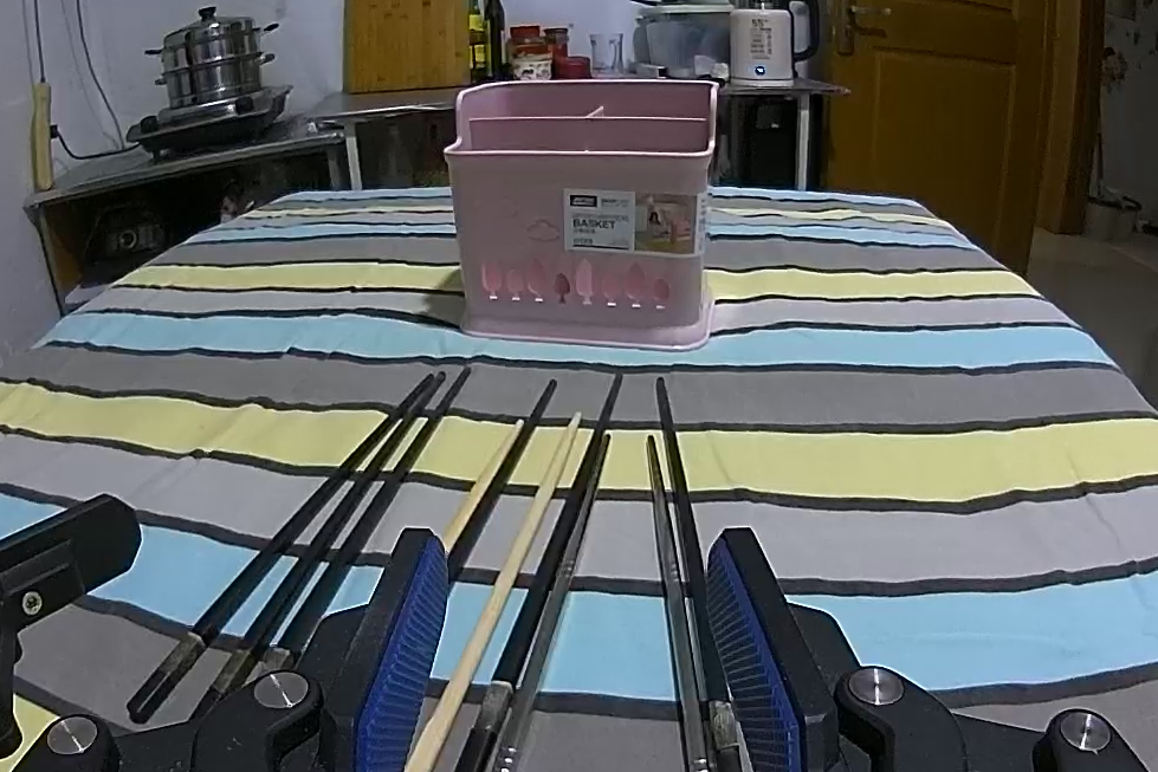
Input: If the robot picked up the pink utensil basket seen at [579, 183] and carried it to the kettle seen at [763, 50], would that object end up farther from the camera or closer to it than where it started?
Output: Farther
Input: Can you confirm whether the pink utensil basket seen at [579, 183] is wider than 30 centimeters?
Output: No
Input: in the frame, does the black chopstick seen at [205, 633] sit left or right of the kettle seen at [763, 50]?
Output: Left
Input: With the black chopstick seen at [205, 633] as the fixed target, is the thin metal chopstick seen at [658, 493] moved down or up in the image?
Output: Down
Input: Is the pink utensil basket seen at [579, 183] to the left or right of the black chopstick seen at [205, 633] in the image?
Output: Right
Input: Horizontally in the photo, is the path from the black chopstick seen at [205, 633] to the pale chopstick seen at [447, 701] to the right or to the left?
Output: Right
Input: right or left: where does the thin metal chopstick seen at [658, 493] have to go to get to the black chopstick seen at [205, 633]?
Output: Left
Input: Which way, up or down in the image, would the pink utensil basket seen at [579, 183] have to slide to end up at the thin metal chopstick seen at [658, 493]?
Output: Down
